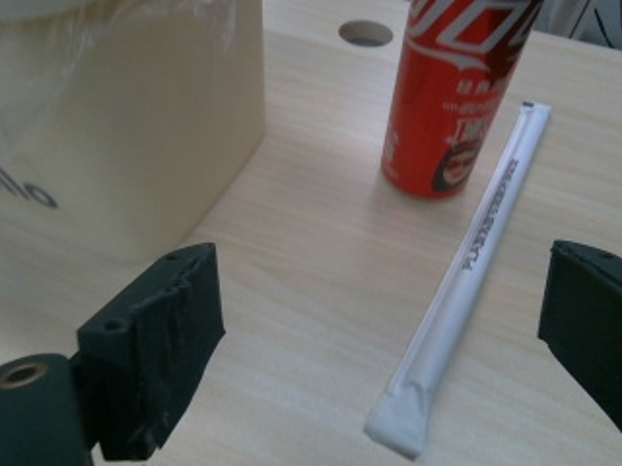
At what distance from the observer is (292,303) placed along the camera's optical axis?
215 millimetres

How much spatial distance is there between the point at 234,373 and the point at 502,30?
0.624 feet

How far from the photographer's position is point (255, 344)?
0.20 m

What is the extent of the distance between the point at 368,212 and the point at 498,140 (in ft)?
0.40

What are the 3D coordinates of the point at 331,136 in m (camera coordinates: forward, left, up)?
(0.292, -0.015, 0.067)

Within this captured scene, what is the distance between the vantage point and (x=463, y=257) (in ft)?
0.76

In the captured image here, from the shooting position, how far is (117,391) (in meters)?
0.07

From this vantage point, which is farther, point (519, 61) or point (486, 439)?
point (519, 61)

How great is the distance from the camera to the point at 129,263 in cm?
22.8

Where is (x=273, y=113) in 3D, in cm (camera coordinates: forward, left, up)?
(30.6, 2.7, 8.6)

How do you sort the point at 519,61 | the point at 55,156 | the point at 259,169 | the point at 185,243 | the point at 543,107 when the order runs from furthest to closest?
the point at 519,61 → the point at 543,107 → the point at 259,169 → the point at 185,243 → the point at 55,156

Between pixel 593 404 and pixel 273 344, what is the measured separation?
0.15 metres

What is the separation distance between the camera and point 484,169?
275mm

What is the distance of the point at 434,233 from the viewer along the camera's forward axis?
0.797 ft

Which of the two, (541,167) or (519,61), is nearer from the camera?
(541,167)

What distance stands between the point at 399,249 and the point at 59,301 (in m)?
0.18

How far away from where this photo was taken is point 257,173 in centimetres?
27.0

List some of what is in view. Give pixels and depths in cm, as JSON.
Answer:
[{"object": "cream square bin", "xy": [98, 125], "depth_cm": 15.8}, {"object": "white wrapped straw", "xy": [471, 263], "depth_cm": 22.8}, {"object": "red soda can", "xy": [455, 88], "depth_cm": 19.5}]
